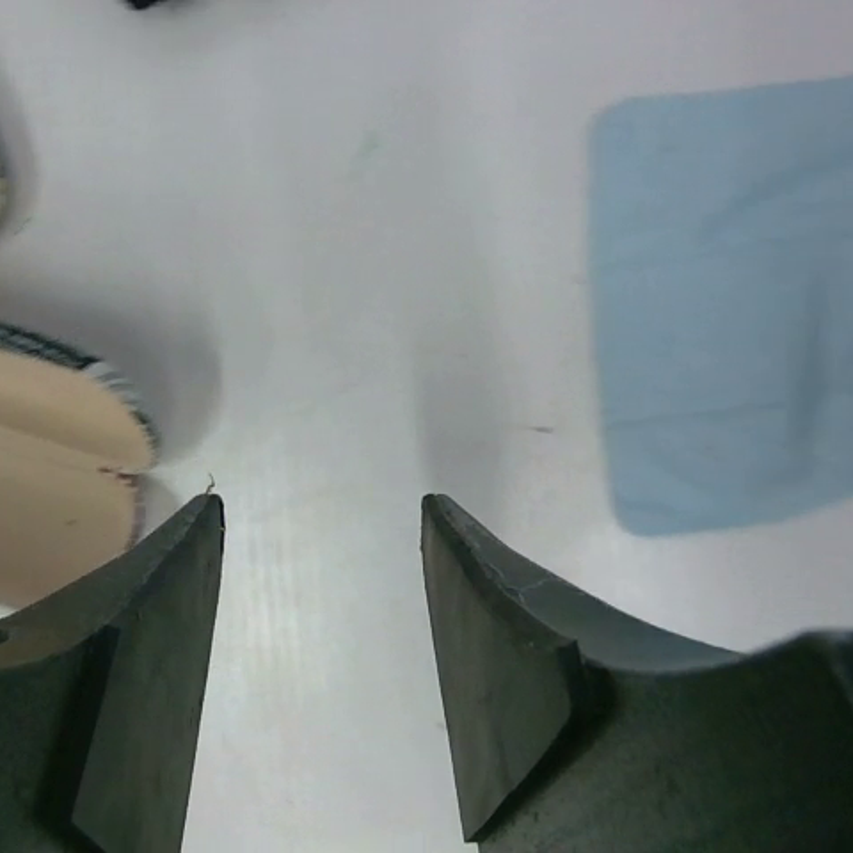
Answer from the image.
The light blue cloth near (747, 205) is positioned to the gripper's right.
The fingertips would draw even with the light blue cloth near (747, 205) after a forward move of 10.7 centimeters.
